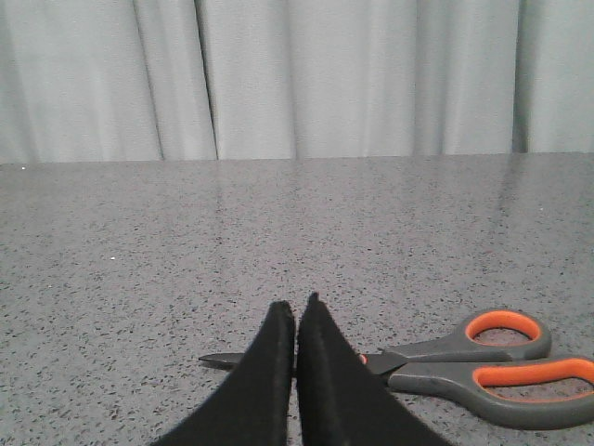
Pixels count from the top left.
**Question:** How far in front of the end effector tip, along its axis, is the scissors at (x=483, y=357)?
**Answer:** 94 mm.

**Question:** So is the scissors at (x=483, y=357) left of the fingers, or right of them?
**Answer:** Right.

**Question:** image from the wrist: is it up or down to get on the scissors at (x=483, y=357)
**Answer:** Down.

